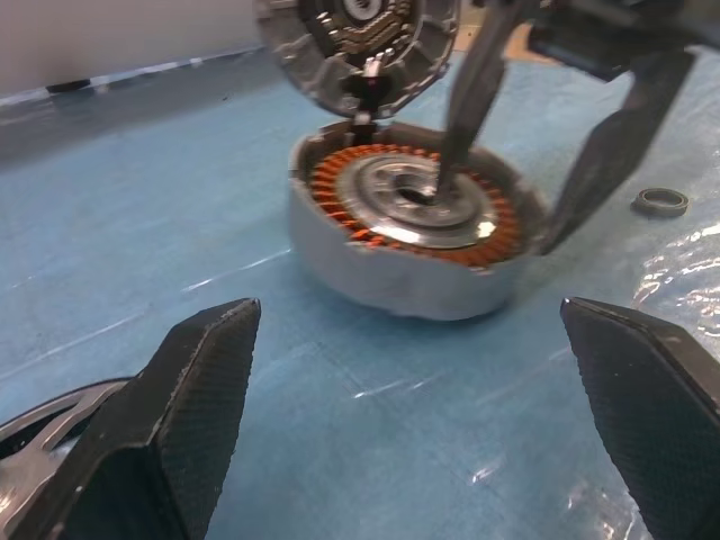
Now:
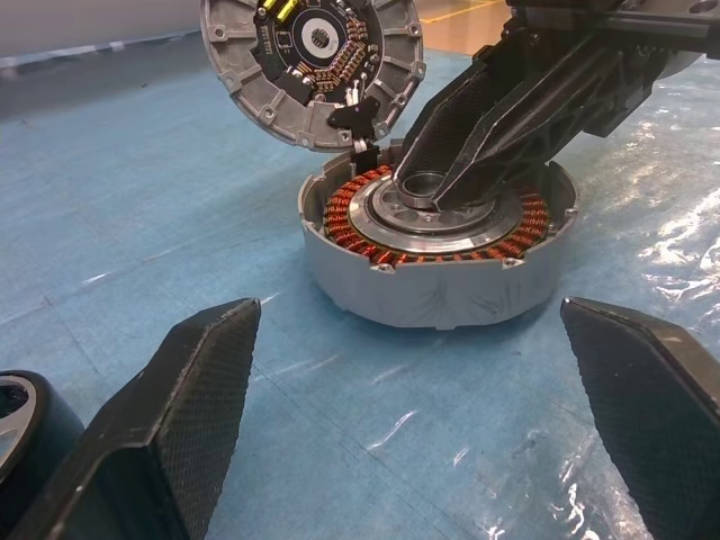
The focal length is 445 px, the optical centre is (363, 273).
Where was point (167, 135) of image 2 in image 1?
[249, 147]
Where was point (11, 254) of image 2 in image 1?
[117, 261]
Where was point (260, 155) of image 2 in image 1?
hidden
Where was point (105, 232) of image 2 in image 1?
[199, 241]
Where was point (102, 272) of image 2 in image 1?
[200, 281]
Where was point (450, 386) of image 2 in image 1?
[558, 411]
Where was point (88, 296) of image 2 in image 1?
[189, 303]
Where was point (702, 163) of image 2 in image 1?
out of view
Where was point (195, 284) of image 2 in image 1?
[288, 294]
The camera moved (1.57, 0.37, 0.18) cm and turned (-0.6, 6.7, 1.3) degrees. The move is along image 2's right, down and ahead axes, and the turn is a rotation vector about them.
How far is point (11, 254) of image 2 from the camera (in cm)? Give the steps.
Same point in image 1: (117, 261)
Lens distortion: too large to triangulate
Depth by eye ≈ 20.1 cm
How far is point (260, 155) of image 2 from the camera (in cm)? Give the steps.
Same point in image 1: hidden, so can't triangulate
Depth by eye ≈ 26.5 cm
